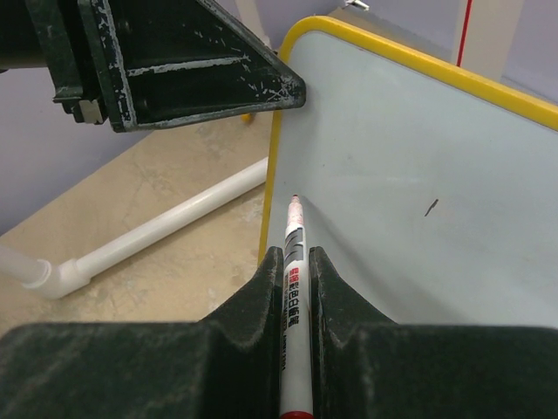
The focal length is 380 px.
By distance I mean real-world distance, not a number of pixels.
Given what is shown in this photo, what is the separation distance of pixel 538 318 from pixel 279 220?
15.5 centimetres

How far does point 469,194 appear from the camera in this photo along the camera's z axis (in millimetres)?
147

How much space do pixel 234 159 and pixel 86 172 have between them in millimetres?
231

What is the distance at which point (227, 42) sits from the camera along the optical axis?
0.537ft

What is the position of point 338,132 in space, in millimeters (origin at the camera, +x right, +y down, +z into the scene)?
(30, -38, 185)

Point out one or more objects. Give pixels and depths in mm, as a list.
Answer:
- white marker (292, 288): 102 mm

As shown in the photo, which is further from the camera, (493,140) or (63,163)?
(63,163)

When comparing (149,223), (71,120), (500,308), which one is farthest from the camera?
(71,120)

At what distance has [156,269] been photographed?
439 millimetres

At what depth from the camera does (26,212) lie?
1.805 ft

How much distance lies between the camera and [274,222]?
25.9cm

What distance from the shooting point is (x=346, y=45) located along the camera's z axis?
0.165 m

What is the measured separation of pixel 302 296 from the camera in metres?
0.094

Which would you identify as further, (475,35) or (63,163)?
(63,163)

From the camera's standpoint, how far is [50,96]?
0.485 metres

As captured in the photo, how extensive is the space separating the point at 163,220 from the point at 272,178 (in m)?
0.238

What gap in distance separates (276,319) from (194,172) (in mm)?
446

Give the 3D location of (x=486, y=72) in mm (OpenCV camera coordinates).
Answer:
(99, -65, 175)
